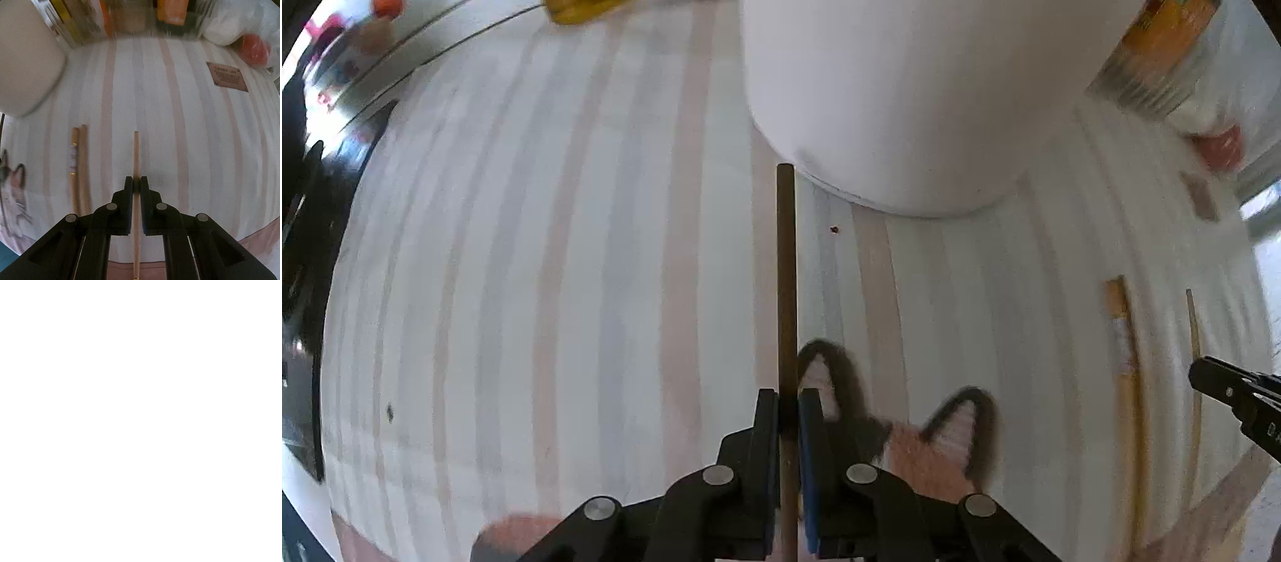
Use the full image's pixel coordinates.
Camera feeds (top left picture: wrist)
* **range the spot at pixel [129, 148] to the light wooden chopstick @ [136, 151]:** 0.007 m
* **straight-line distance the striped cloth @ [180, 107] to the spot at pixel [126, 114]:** 0.054 m
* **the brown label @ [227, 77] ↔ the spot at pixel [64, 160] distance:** 0.220 m
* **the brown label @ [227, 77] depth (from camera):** 0.133 m
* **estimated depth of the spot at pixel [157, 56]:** 0.140 m
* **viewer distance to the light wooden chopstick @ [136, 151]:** 0.123 m
